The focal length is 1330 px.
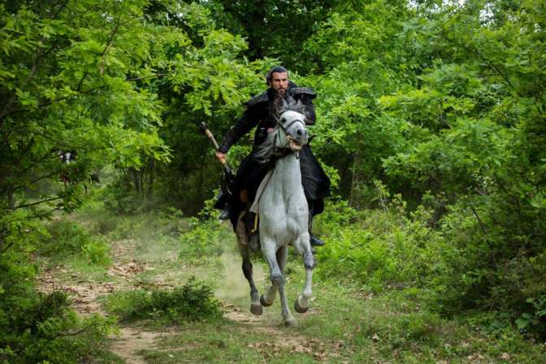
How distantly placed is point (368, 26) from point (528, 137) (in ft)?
61.4

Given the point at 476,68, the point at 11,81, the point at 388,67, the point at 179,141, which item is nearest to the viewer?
the point at 11,81

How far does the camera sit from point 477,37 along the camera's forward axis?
15.4 metres

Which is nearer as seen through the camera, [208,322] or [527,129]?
[527,129]

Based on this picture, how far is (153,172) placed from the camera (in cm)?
5231

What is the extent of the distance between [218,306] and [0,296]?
829 cm

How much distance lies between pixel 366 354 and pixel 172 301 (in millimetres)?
5233

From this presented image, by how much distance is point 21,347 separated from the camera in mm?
12734

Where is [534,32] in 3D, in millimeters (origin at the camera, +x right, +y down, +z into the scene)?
(3015, -1730, 15398)

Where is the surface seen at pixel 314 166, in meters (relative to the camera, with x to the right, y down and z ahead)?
(0.60, -0.22, 19.19)

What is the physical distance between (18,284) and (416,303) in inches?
260

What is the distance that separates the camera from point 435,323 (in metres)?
16.4

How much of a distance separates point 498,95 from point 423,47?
3146 millimetres

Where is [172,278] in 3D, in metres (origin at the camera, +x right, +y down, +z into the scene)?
(-2.11, 2.03, 28.06)

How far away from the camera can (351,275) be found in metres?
24.6

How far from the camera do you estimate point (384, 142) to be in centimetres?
3425

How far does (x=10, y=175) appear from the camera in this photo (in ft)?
44.0

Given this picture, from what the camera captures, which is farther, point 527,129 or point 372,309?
point 372,309

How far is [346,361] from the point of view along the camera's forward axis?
49.5 ft

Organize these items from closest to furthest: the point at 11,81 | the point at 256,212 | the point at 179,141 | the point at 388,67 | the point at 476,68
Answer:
the point at 11,81, the point at 476,68, the point at 256,212, the point at 388,67, the point at 179,141

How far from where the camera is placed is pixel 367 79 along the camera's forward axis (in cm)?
3409

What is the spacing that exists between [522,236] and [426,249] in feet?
22.4

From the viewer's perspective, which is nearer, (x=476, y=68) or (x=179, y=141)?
(x=476, y=68)
